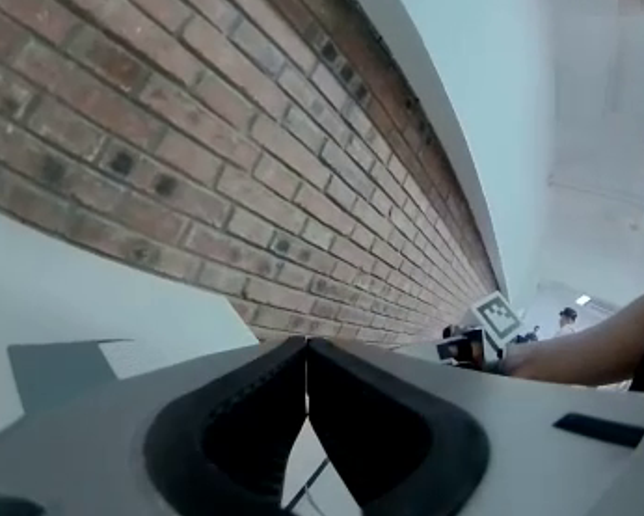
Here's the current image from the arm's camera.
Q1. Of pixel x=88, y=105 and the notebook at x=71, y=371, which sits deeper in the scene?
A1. pixel x=88, y=105

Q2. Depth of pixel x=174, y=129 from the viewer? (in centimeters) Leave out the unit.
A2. 37.4

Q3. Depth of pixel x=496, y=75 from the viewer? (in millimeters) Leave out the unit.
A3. 775

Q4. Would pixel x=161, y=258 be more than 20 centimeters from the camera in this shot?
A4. Yes.

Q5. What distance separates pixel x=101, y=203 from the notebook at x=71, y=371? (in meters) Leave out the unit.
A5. 0.275

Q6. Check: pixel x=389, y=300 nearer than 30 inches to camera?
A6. No.

